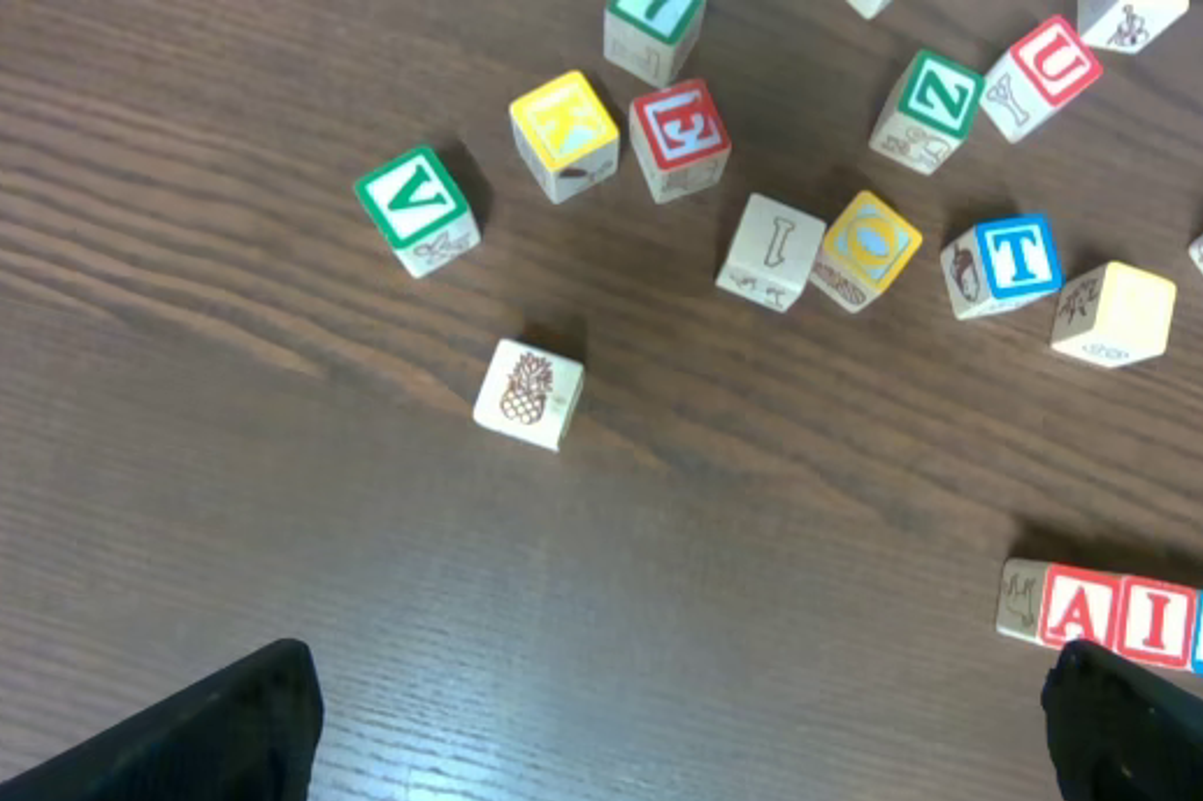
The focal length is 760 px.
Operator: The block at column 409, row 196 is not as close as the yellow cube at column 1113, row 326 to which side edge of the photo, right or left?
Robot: right
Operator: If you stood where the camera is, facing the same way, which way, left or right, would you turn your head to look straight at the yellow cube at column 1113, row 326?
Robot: right
